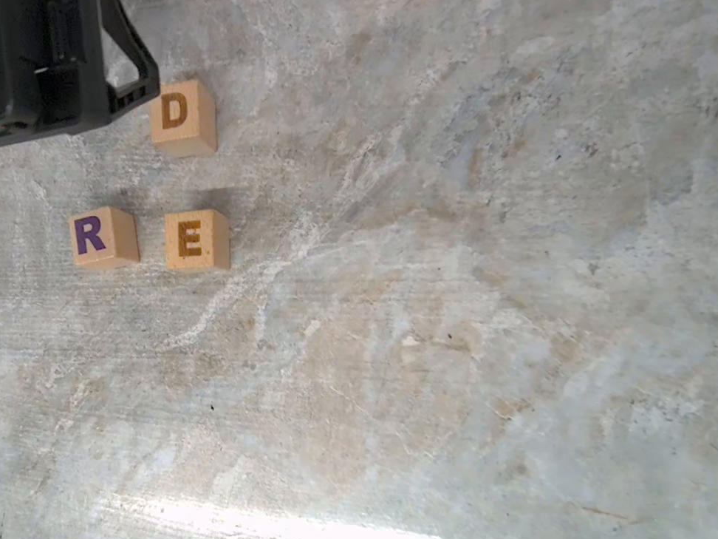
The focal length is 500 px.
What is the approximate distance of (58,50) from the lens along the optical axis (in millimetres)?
172

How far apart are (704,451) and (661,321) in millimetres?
60

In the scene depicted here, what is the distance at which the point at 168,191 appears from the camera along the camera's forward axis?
0.30 m

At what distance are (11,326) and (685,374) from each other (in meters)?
0.39

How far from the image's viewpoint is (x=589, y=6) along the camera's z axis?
0.29 metres

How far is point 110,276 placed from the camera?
0.30 m

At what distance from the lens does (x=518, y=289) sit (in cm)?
28.4

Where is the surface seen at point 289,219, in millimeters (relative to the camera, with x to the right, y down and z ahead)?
(-44, -27, 295)

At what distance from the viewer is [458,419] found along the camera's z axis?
0.920ft

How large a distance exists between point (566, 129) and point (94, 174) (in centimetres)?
27.5

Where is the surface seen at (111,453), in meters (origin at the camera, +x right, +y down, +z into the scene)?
(-0.161, 0.112, 0.290)

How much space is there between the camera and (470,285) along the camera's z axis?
28.6 centimetres

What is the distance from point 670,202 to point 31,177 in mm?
371

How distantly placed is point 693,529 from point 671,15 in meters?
0.23

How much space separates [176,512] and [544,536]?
0.683ft

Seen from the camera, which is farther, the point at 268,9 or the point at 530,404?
the point at 268,9

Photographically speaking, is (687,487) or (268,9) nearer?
(687,487)

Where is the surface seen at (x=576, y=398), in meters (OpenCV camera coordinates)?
(0.106, 0.063, 0.278)

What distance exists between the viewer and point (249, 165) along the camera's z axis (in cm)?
30.0

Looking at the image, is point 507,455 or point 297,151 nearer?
point 507,455

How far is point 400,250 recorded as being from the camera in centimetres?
29.0
